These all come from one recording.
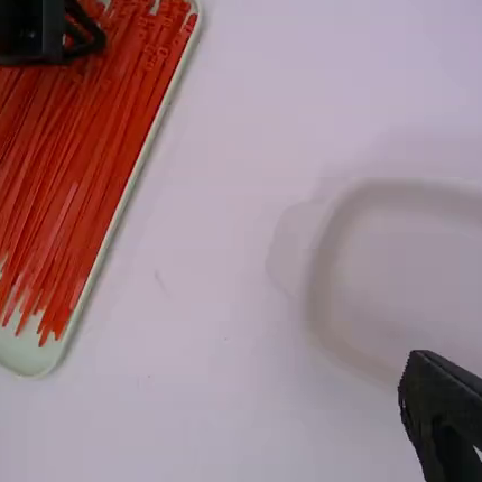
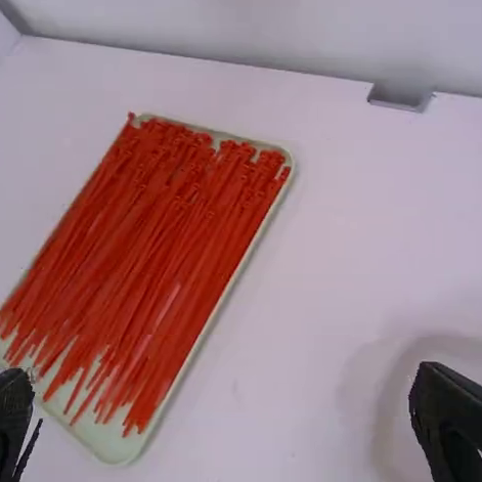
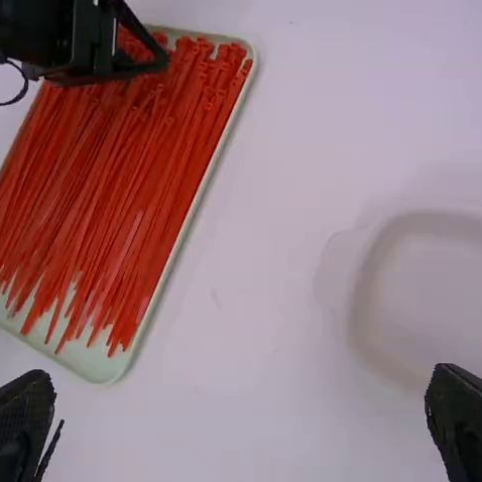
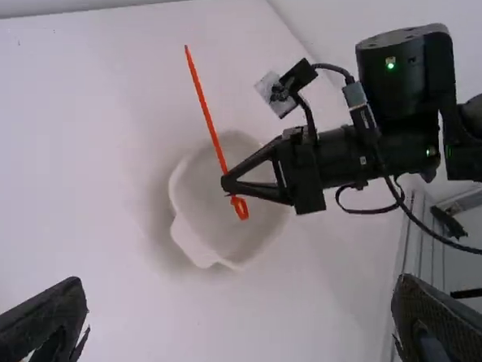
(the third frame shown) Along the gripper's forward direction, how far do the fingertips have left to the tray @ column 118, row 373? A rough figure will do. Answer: approximately 8in
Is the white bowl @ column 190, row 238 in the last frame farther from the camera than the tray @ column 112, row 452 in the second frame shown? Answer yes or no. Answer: no
